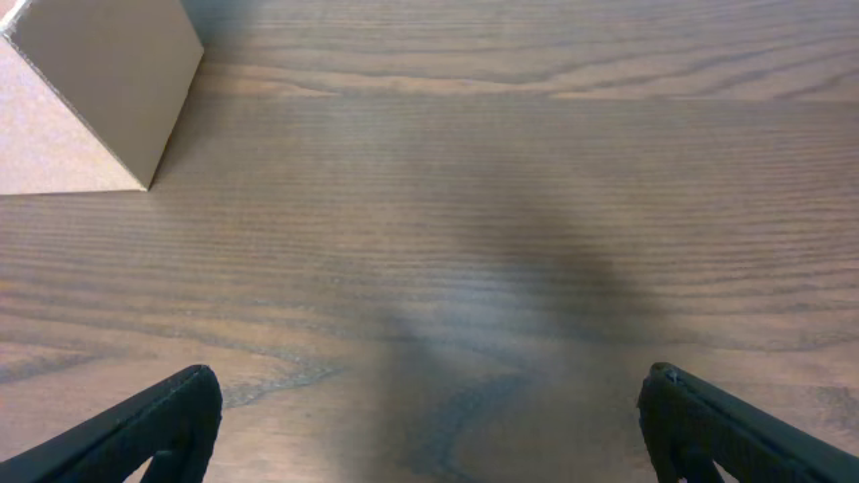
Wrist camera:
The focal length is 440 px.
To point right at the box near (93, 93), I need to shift 162 mm left and 49 mm up.
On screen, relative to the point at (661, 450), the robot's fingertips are higher.
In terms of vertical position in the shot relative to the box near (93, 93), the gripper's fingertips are further down.
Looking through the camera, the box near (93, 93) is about 209 mm away.
